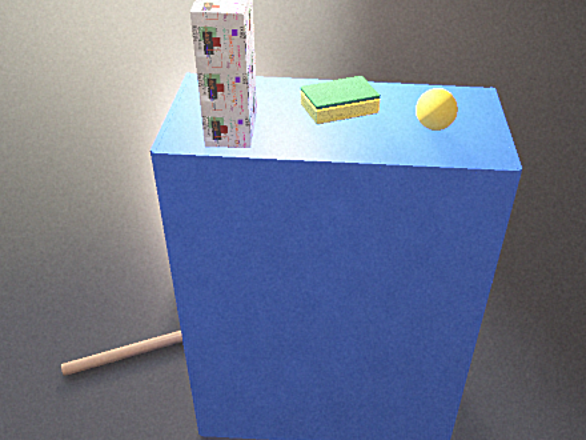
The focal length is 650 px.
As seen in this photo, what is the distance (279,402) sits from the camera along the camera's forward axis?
3.793 ft

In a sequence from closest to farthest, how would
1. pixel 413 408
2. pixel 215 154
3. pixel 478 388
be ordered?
pixel 215 154 → pixel 413 408 → pixel 478 388

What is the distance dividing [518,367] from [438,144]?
712 mm

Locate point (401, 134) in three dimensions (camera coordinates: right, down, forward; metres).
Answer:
(0.149, -0.118, 0.879)

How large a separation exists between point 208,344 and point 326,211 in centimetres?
34.5

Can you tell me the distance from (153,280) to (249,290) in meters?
0.651

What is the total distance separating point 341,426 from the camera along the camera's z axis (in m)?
1.189

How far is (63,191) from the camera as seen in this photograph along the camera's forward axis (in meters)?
1.859

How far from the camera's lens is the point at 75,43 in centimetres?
262.8

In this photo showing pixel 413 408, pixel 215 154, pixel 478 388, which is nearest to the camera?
pixel 215 154

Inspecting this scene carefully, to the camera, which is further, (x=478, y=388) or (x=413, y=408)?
(x=478, y=388)

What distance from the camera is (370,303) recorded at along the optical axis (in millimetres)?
981

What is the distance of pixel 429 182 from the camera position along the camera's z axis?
83.3cm

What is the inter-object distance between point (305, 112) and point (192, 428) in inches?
26.78

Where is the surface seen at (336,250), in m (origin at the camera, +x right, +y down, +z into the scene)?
(0.062, 0.043, 0.919)

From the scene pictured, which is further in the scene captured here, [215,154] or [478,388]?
[478,388]

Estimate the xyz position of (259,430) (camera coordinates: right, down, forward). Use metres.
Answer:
(-0.063, 0.394, 1.216)

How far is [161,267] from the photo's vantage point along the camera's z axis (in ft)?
5.289

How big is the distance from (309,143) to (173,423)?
2.260ft

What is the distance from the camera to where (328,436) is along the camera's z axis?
3.981 feet

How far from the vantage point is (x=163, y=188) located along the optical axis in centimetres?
87.7

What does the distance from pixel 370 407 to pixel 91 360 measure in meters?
0.595
